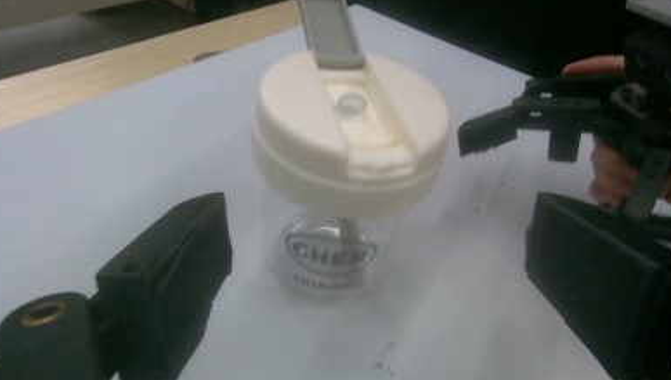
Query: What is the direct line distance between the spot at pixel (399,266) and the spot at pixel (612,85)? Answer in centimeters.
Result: 16.6 centimeters
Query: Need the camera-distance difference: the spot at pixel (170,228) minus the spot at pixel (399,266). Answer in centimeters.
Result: -16.0 centimeters
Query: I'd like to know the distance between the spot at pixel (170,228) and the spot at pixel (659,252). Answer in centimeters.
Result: 9.1 centimeters
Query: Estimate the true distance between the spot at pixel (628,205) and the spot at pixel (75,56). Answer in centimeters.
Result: 181.7 centimeters
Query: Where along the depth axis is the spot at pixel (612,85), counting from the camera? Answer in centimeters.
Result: 21.8 centimeters
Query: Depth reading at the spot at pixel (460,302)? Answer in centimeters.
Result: 22.5 centimeters
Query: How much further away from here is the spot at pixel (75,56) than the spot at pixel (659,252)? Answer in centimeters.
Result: 141.0 centimeters
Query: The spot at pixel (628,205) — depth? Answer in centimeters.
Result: 18.0 centimeters
